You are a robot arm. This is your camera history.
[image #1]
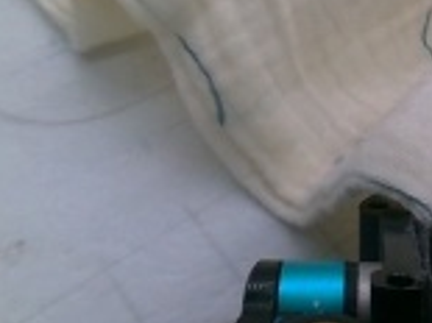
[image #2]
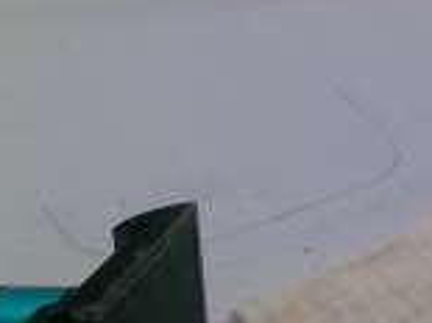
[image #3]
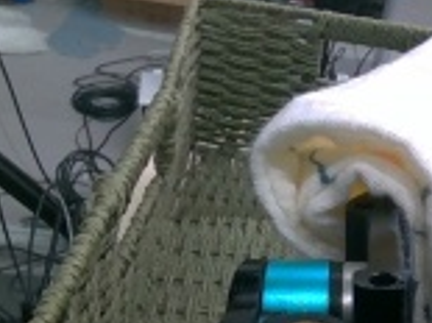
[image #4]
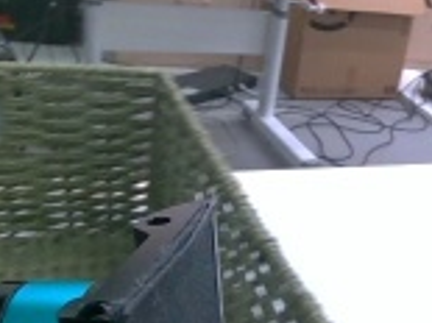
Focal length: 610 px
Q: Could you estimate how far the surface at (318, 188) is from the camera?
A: 53.5 cm
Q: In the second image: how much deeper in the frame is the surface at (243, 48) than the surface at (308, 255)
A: 11.3 cm
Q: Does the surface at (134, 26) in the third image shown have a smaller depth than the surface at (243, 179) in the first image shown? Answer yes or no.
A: No
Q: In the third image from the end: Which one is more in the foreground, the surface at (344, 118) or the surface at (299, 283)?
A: The surface at (299, 283)
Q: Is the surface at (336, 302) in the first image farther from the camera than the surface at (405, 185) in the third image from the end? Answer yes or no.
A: No
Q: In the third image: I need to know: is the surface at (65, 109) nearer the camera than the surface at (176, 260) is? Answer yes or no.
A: No
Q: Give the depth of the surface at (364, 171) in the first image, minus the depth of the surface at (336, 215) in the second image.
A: -12.8 cm
